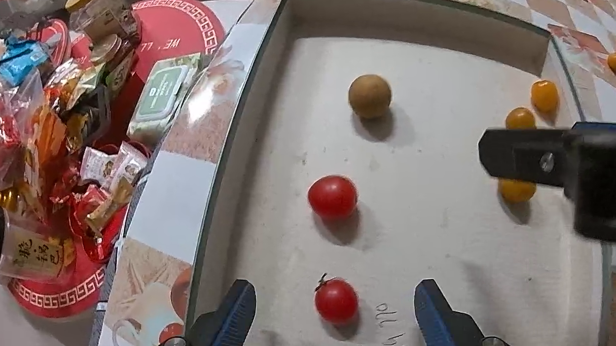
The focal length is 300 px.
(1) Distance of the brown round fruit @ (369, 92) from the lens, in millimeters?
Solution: The depth is 158 mm.
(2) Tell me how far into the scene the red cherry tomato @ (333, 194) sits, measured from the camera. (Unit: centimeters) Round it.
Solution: It's 14 cm away.
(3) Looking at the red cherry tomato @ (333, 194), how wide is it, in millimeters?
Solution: Roughly 23 mm.
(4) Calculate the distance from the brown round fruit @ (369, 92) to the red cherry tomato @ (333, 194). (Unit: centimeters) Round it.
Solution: It's about 6 cm.
